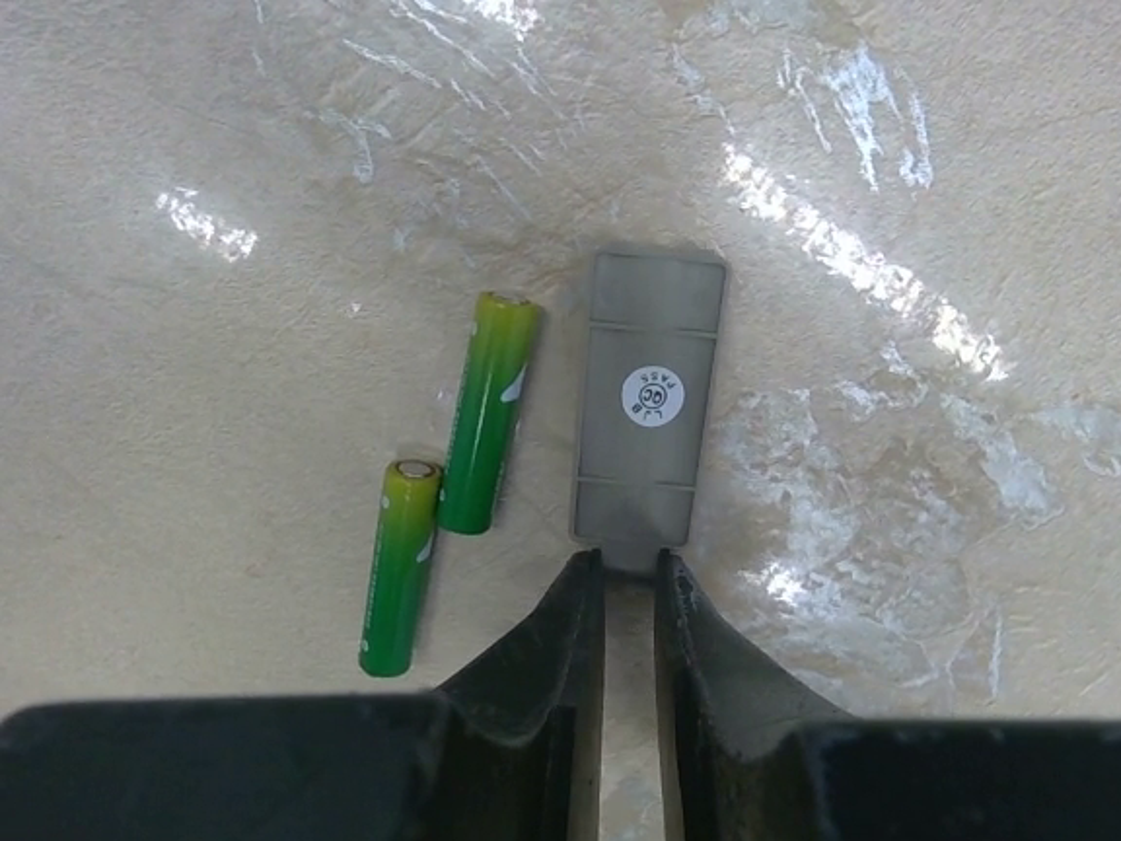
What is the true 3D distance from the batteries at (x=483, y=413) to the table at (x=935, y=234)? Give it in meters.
Around 0.083 m
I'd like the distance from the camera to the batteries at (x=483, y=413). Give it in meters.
Around 0.131 m
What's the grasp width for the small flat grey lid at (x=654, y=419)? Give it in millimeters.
Around 23 mm
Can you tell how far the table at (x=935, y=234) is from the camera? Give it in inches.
Around 5.1 in
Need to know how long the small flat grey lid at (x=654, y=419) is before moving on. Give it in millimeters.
Around 60 mm
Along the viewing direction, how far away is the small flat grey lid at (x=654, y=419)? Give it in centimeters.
Around 13.8 cm
